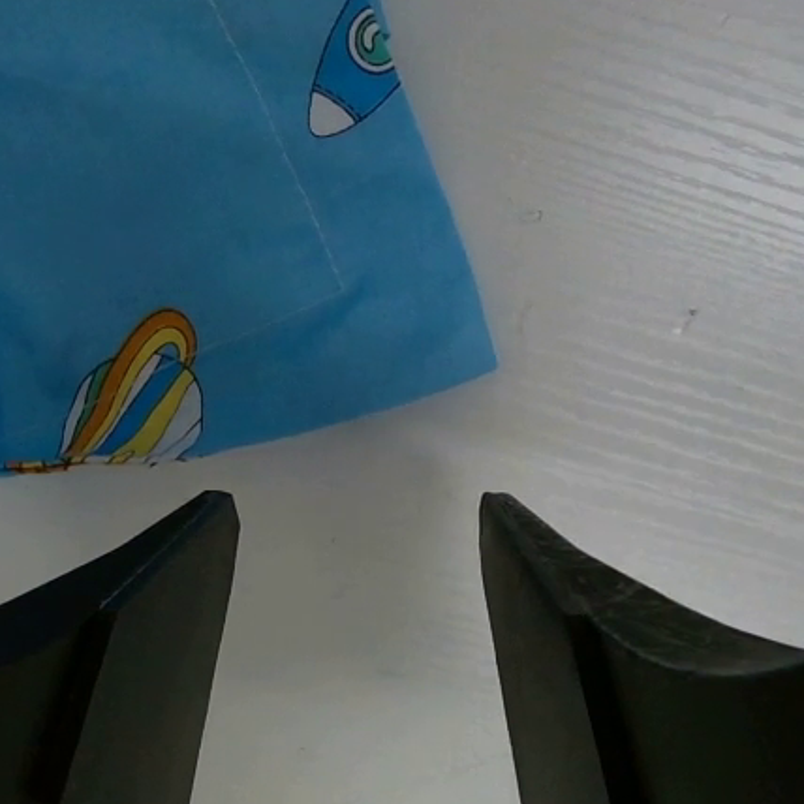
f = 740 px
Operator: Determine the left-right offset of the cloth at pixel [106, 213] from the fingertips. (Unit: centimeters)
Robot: left by 5.3 cm
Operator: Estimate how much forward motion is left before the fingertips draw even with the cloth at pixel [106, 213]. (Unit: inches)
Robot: 2.1 in
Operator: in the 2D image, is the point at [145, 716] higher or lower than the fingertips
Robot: lower
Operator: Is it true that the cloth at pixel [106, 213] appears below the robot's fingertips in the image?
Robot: no
